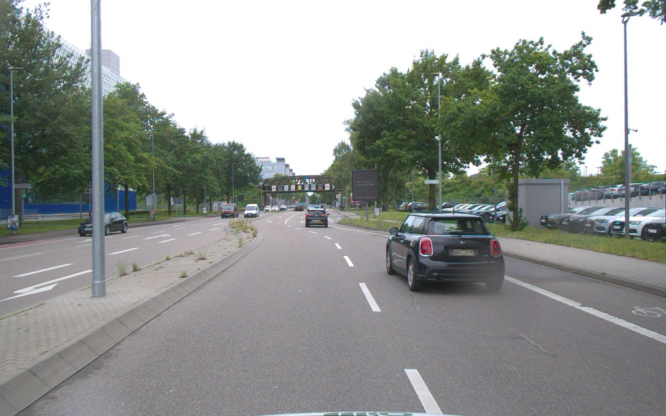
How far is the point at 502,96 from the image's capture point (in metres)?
25.7

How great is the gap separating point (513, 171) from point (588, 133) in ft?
13.0

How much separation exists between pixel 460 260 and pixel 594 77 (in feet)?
63.3

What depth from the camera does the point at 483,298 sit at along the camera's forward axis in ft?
30.7

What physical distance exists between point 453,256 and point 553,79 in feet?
72.5

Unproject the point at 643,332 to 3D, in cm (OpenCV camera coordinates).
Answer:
(375, 150, 688)

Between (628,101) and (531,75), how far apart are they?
4.85 meters

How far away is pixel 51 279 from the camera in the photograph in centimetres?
1215

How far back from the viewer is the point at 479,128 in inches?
1024

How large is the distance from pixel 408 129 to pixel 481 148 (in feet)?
46.0

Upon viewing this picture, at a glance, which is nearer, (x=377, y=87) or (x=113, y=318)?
(x=113, y=318)

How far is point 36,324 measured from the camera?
243 inches

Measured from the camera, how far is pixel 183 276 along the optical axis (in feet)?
34.3

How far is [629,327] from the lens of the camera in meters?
7.21

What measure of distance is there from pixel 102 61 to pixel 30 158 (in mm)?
38642

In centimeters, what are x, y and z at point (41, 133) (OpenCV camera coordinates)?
(-2219, -509, 4185)

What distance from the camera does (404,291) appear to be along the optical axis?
1016 centimetres

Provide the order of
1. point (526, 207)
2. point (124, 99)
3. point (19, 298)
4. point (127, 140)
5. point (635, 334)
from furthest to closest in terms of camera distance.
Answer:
point (124, 99) → point (127, 140) → point (526, 207) → point (19, 298) → point (635, 334)

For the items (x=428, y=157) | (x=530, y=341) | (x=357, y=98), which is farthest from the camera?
(x=357, y=98)

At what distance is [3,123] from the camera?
34.5m

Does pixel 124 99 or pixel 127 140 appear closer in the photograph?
pixel 127 140

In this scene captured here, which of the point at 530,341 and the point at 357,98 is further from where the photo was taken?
the point at 357,98

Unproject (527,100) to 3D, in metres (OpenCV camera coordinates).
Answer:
(8.74, -4.63, 25.96)
